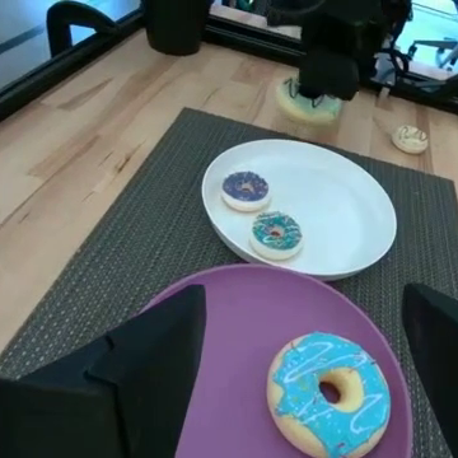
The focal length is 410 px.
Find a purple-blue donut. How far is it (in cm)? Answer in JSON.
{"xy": [246, 186], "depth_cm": 41.0}
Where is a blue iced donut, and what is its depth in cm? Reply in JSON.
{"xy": [333, 428], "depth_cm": 24.4}
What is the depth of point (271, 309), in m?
0.328
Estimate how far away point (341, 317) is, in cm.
32.4
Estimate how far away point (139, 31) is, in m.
0.661
